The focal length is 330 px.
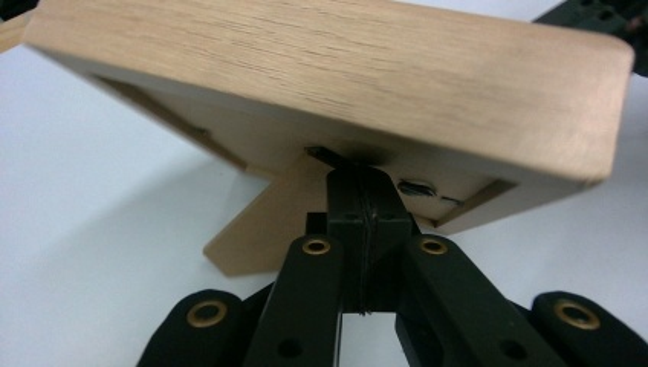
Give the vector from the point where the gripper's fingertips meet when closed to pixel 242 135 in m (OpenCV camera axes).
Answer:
(-0.042, -0.027, 0.019)

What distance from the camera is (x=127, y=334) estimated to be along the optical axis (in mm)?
146

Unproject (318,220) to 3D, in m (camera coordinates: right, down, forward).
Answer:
(-0.002, 0.010, 0.094)

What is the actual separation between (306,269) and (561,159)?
5.8cm

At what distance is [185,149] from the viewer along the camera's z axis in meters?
0.201

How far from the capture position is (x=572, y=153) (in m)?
0.069

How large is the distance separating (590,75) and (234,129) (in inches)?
4.28

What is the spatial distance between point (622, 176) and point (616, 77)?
14.7 centimetres

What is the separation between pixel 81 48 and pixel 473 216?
13.1cm

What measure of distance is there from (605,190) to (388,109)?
0.168 metres

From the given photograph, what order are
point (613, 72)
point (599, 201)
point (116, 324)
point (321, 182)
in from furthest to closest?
point (599, 201)
point (116, 324)
point (321, 182)
point (613, 72)

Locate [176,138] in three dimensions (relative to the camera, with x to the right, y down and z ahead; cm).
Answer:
(-9.2, -2.8, 20.6)

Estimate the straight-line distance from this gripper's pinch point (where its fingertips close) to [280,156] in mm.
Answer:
48

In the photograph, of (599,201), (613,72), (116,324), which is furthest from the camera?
(599,201)

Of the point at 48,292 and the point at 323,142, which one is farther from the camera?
the point at 48,292

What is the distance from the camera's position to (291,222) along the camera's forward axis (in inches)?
5.14

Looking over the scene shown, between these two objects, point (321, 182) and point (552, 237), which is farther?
point (552, 237)

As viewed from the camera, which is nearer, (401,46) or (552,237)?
(401,46)

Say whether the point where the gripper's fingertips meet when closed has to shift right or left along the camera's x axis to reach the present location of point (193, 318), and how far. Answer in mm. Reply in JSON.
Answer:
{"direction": "left", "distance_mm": 32}

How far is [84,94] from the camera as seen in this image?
0.763 feet

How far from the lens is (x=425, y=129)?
74 mm

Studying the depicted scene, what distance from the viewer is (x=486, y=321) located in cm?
5.2

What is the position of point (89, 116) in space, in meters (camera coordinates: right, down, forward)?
(-0.157, -0.045, 0.220)

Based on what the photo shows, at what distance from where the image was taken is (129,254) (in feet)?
0.545

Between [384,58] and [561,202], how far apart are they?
15.3cm

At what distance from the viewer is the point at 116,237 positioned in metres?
0.172

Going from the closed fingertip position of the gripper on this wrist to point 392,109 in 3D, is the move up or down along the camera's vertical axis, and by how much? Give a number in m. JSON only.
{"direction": "up", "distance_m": 0.024}
